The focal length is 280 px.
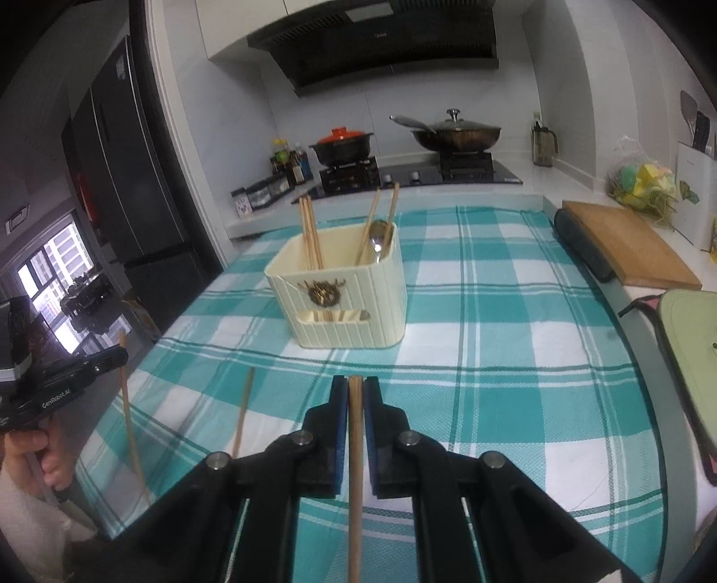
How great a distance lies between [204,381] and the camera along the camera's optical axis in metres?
0.375

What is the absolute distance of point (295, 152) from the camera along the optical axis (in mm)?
1101

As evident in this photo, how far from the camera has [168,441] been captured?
0.291 metres

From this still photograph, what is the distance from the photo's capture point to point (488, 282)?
409mm

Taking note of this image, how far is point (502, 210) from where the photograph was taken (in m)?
0.603

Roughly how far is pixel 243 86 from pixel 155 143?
0.498 metres

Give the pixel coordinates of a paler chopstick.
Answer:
(355, 404)

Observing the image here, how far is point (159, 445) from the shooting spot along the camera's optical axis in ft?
0.936

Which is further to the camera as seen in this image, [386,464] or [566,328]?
[566,328]

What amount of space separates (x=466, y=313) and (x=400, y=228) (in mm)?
345

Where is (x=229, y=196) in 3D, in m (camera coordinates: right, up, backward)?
(-0.467, 0.429, -0.899)

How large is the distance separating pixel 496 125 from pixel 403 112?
1.341ft

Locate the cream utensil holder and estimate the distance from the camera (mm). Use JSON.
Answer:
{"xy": [350, 323], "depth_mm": 337}

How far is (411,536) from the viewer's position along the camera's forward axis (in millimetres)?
170

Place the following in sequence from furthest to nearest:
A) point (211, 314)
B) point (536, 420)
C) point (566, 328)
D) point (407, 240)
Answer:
point (407, 240)
point (211, 314)
point (566, 328)
point (536, 420)

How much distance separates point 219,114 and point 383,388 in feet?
3.624

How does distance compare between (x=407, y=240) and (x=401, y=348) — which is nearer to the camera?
(x=401, y=348)

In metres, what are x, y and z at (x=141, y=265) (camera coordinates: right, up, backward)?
(-1.110, 0.236, -1.116)

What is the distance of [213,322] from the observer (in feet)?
1.644
